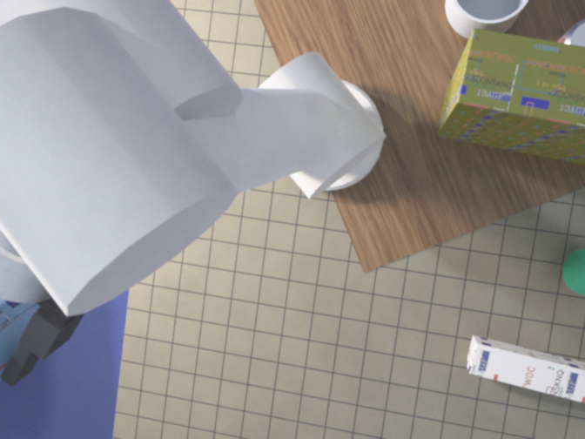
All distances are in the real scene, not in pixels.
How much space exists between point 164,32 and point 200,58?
0.074 ft

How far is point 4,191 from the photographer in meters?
0.267

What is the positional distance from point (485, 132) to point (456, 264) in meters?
0.207

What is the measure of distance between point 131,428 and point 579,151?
67.6 cm

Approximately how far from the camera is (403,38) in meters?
0.738

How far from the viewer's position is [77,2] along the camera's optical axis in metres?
0.308

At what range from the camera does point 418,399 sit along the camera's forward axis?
761 mm

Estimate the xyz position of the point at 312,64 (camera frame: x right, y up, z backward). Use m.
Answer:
(0.021, 0.155, -0.594)

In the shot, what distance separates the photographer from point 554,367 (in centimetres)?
68.7

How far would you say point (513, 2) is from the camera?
2.320 ft

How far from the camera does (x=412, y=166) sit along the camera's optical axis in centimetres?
74.5

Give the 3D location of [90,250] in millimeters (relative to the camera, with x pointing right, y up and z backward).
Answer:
(-86, -13, -257)

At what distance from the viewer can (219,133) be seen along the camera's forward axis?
0.358 meters

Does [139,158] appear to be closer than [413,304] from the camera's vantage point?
Yes

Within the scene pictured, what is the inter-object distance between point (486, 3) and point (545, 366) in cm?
44.2
